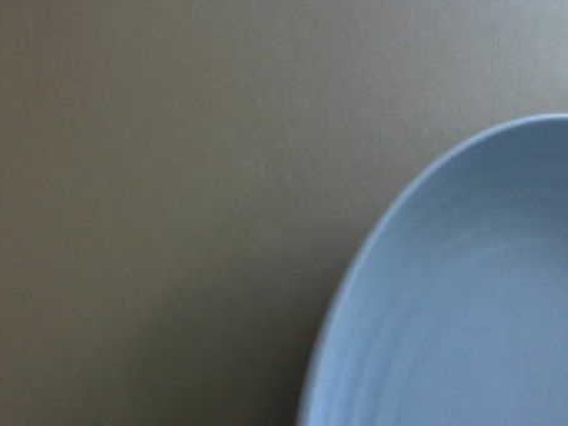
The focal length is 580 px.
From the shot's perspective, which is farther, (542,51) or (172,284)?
(542,51)

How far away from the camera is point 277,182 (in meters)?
0.192

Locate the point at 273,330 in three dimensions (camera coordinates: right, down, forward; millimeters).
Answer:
(-3, 37, 183)

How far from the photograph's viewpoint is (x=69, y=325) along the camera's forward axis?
0.164 metres

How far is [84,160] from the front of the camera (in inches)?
6.80

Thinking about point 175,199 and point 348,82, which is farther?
point 348,82

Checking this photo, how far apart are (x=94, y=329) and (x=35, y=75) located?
79mm

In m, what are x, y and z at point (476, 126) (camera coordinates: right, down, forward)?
(0.073, -0.033, 0.222)

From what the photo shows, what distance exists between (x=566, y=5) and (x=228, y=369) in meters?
0.205

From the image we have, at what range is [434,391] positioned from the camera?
196mm

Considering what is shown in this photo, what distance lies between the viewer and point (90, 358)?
164mm

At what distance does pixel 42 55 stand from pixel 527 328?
0.609 ft

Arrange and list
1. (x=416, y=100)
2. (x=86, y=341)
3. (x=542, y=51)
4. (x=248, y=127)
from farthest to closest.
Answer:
(x=542, y=51) → (x=416, y=100) → (x=248, y=127) → (x=86, y=341)

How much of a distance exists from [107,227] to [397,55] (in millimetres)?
122

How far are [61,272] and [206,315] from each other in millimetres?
45

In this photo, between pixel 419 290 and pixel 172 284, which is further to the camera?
pixel 419 290

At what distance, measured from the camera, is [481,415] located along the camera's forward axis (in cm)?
20.0

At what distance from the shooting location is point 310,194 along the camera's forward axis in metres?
0.195

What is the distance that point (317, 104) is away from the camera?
0.662ft

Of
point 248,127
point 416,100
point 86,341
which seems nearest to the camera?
point 86,341

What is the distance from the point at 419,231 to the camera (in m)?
0.193

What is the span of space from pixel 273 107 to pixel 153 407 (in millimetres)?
102

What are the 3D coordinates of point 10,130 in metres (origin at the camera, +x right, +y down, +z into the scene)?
(-0.081, -0.025, 0.167)
